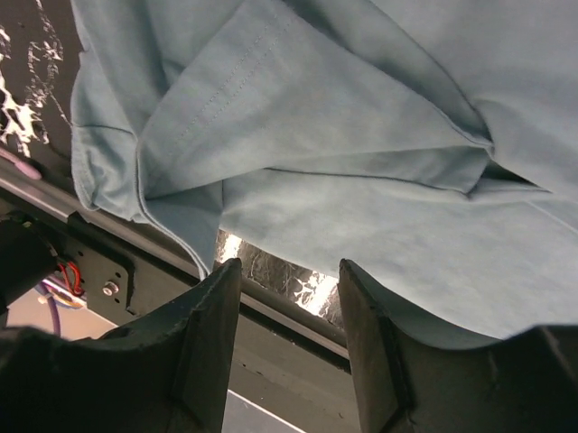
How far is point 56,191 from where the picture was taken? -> 30.6 cm.
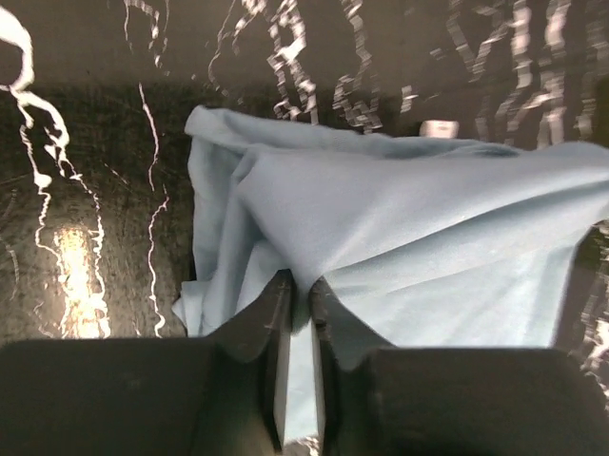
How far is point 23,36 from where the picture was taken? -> 16.8 cm.
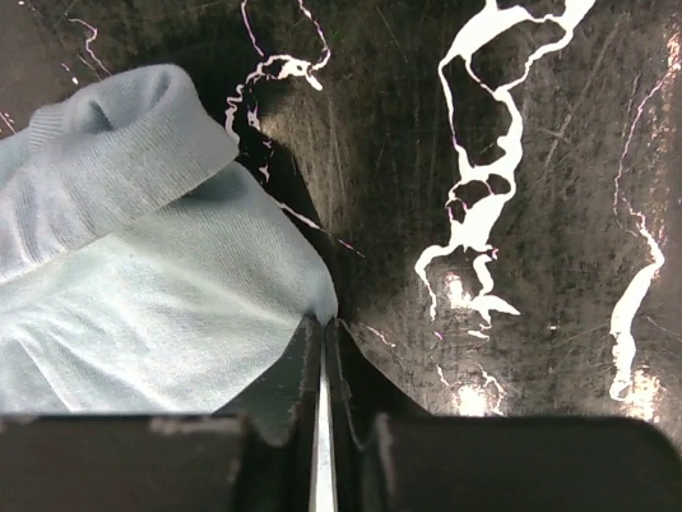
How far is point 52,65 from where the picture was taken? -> 12.0 cm.
